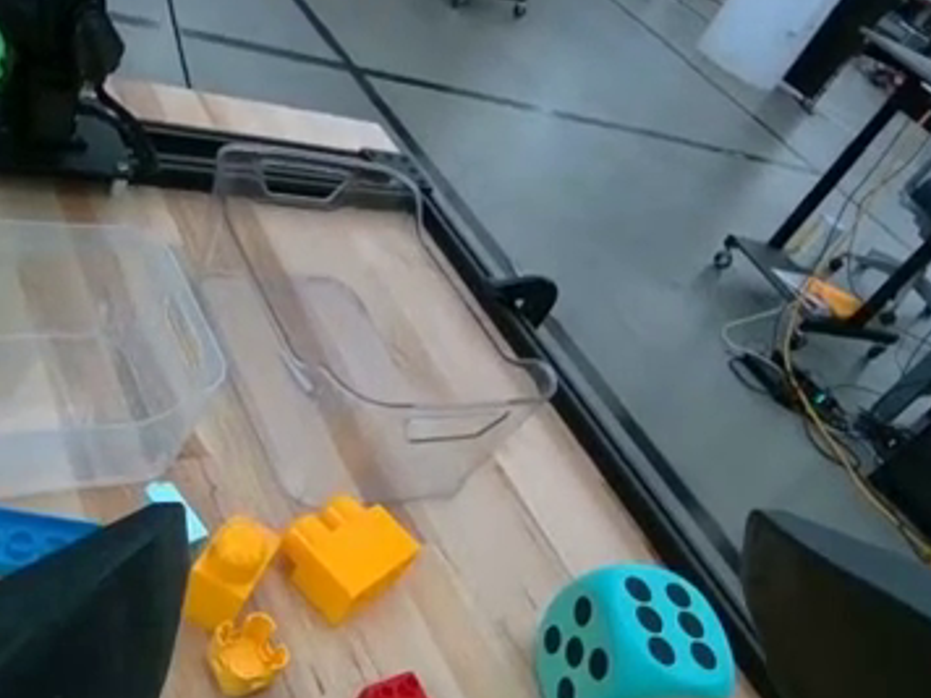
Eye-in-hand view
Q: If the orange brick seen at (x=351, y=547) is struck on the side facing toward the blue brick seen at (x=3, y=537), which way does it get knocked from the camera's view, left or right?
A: Right.
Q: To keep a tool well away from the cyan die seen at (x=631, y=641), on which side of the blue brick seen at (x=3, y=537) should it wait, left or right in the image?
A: Left.
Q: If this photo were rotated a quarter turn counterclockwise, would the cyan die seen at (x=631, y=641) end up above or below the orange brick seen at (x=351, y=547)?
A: Above.
